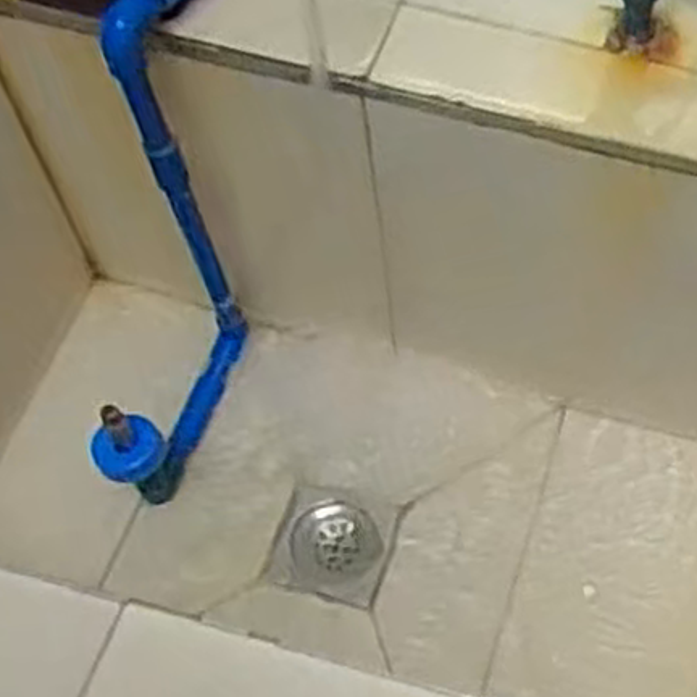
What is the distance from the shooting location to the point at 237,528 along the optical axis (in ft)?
3.652

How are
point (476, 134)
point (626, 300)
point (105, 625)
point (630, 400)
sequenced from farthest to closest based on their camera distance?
point (630, 400), point (626, 300), point (476, 134), point (105, 625)

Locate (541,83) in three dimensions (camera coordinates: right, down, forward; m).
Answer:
(0.149, -0.204, 0.907)

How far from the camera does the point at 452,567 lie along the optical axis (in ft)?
3.518

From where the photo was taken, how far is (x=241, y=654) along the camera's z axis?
0.641 m

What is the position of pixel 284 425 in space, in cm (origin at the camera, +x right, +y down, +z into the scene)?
(-6.0, 7.5, 116.1)

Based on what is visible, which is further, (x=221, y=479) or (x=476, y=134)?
(x=221, y=479)

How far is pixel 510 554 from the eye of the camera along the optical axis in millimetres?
1070

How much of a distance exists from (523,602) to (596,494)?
0.410ft

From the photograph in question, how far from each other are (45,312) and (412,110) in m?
0.579

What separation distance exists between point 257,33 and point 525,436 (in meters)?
0.454

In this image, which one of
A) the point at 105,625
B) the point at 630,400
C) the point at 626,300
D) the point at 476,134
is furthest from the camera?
the point at 630,400

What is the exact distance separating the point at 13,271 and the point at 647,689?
0.751 metres

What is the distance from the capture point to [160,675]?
0.636 meters

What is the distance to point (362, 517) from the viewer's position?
1.106 metres

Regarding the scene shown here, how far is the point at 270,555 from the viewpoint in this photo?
109.3 centimetres

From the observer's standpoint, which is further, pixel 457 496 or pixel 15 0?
pixel 457 496

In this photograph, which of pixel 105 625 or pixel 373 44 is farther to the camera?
pixel 373 44

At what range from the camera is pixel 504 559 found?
3.509 ft

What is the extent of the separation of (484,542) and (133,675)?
50.3cm

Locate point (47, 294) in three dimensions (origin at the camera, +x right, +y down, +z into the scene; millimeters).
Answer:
(-306, -54, 1281)

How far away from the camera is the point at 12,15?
3.144 feet

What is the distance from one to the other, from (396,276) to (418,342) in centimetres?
8.7
